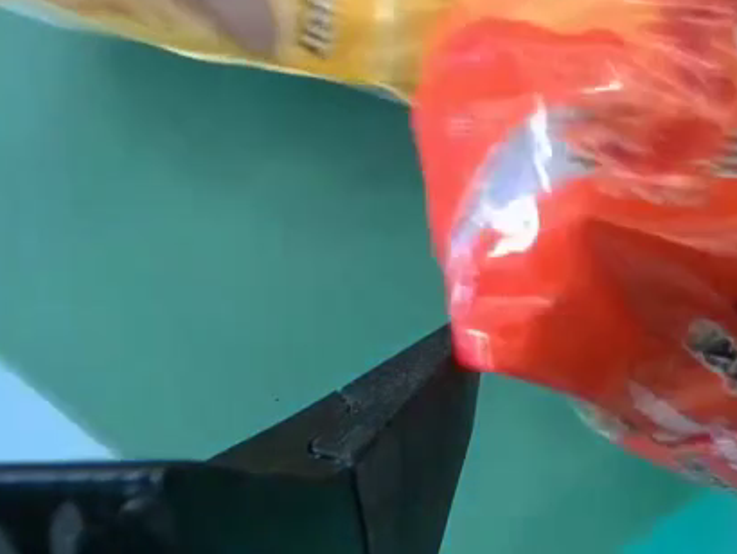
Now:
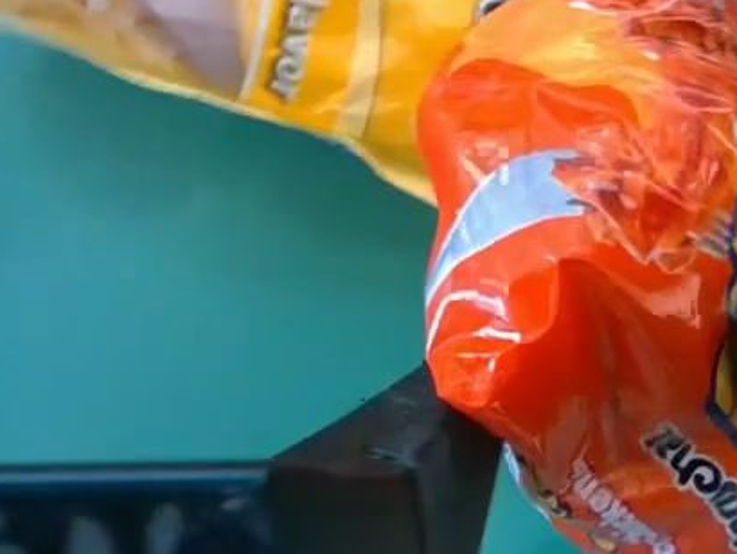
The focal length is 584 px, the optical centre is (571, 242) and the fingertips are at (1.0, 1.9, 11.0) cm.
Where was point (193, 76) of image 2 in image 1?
[232, 44]
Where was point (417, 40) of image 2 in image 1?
out of view
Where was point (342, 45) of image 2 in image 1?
out of view
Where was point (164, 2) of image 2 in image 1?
out of view
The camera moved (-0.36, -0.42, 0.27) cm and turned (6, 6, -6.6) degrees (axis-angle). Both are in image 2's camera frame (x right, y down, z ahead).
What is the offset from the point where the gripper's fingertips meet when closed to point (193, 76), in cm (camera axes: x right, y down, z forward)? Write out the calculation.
Same point in image 1: (232, 44)
Lens distortion: small
With the camera's turn undone = (232, 44) rotated by (-6, -6, 6.6) degrees = (181, 57)
Disparity in y = 57 - 76 = -19 px
Pixels from centre = 57 - 242 = -185 px
Depth = (focal length * move down - pixels from centre * move ahead) / disparity = (584 * (-0.42) - (-185) * 0.27) / (-19) = (-245.28 - (-49.95)) / (-19) = -195.33 / (-19) = 10.3 cm
Right of the camera ~ -6.8 cm
Down from the camera ~ -3.0 cm
Offset = (right, down, depth) - fingertips = (-6.8, -3.0, 10.3) - (1.0, 1.9, 11.0) = (-7.8, -4.9, -0.7) cm
Would closing now pinch that exact spot? no
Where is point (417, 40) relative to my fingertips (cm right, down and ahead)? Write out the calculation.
Same point in image 1: out of view, so can't triangulate
Estimated depth ~ 11.2 cm
Right of the camera = (x - centre x) * depth / focal length = (417 - 571) * 11.2 / 584 = -3.0 cm
Down from the camera = (y - centre y) * depth / focal length = (40 - 242) * 11.2 / 584 = -3.9 cm
Offset = (right, down, depth) - fingertips = (-3.0, -3.9, 11.2) - (1.0, 1.9, 11.0) = (-4.0, -5.8, 0.2) cm
Would closing now pinch that exact spot? no
